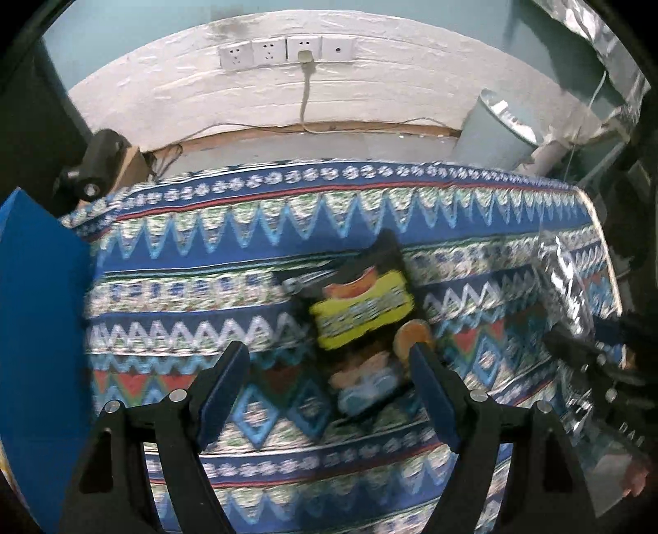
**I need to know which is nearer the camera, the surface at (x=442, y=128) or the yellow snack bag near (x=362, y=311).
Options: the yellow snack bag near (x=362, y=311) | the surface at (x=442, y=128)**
the yellow snack bag near (x=362, y=311)

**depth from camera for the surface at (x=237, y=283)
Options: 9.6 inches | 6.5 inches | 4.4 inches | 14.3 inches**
6.5 inches

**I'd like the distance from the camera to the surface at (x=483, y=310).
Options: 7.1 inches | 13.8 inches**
7.1 inches

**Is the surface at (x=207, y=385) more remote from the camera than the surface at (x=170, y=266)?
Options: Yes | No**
No

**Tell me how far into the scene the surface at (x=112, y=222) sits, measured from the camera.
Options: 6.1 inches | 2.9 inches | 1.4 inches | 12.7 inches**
6.1 inches

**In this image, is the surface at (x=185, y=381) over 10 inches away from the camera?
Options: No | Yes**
No

